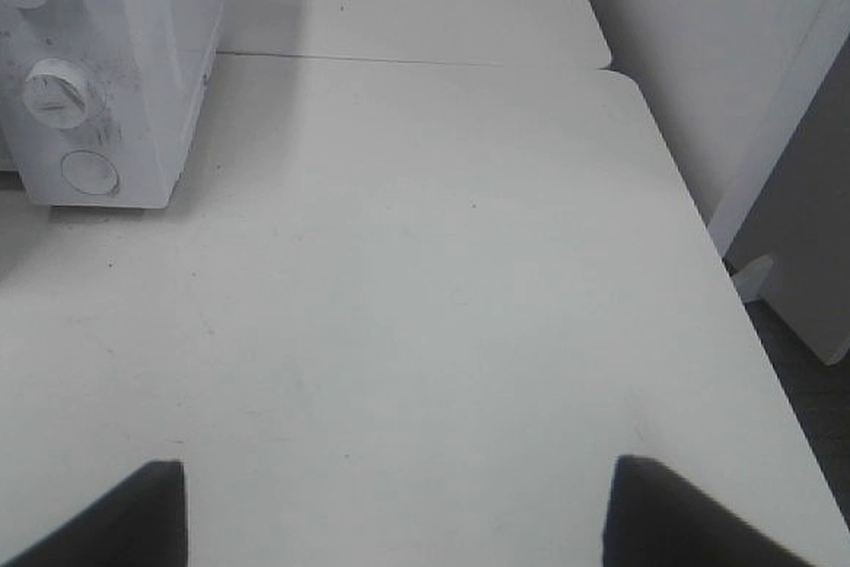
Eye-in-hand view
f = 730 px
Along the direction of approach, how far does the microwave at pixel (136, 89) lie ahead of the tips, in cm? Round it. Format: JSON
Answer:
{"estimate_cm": 37}
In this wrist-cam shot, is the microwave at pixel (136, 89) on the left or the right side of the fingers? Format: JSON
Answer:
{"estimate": "left"}
